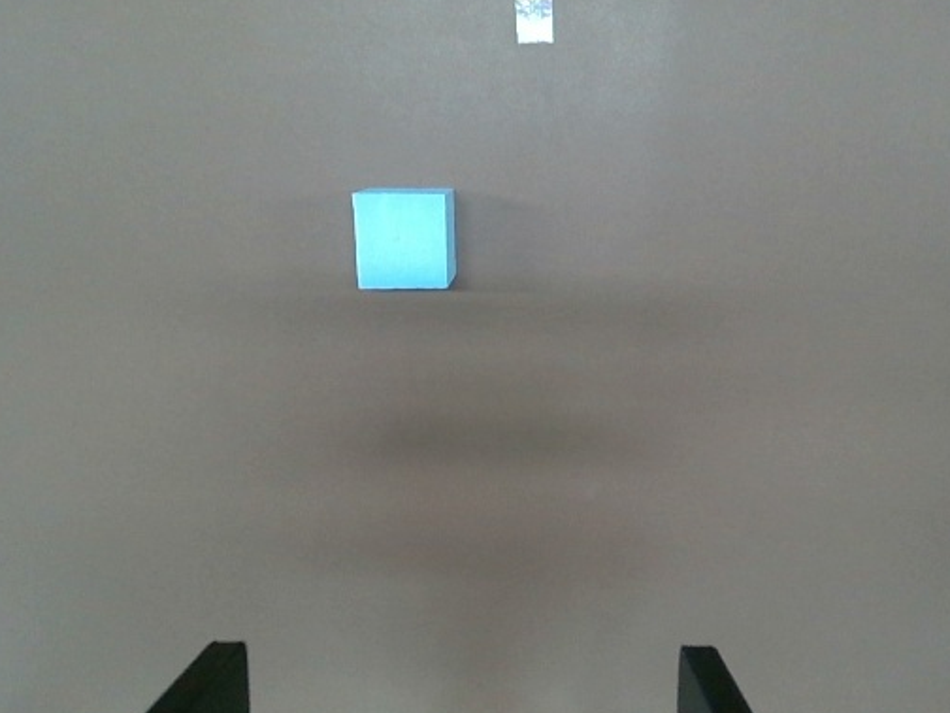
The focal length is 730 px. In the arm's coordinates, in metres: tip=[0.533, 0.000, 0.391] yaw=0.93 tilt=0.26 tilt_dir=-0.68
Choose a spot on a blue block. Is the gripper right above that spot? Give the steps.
Blue block: at (404, 225)
Where the gripper would land: (501, 285)
Offset right in the picture ≈ -0.060 m
Offset up in the picture ≈ 0.052 m
Picture right, in the arm's axes = (cos(yaw), sin(yaw)) = (cos(0.93), sin(0.93)) = (0.598, 0.802)
Picture up, in the arm's axes = (-sin(yaw), cos(yaw)) = (-0.802, 0.598)
Move = offset right × picture right + offset up × picture up = -0.060 × (0.598, 0.802) + 0.052 × (-0.802, 0.598) = (-0.078, -0.017) m
Goal = tip + move = (0.533, 0.000) + (-0.078, -0.017) = (0.455, -0.017) m
Distance to move = √((-0.078)² + (-0.017)²) = 0.080 m
Lined up (within 0.02 m)? 0.080 ≥ 0.02, so no
